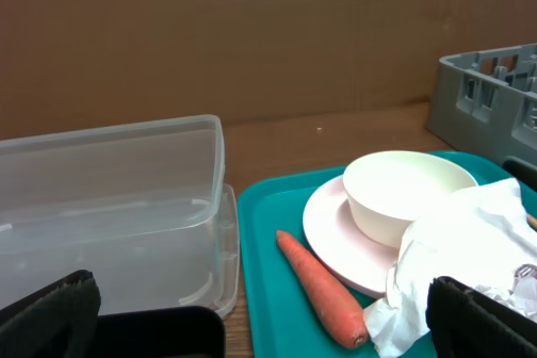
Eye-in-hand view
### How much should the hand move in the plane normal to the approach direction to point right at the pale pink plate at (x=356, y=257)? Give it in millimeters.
83 mm to the right, 135 mm down

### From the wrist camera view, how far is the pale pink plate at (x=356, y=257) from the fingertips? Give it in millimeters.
233 mm

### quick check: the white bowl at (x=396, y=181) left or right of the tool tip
right

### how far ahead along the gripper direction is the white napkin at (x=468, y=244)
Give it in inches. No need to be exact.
5 in

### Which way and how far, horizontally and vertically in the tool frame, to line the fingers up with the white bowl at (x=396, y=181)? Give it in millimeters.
128 mm to the right, 87 mm down

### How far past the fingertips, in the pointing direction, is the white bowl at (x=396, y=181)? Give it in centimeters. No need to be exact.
22 cm

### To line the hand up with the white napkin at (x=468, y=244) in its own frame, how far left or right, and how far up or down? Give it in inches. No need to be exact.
6 in to the right, 3 in down

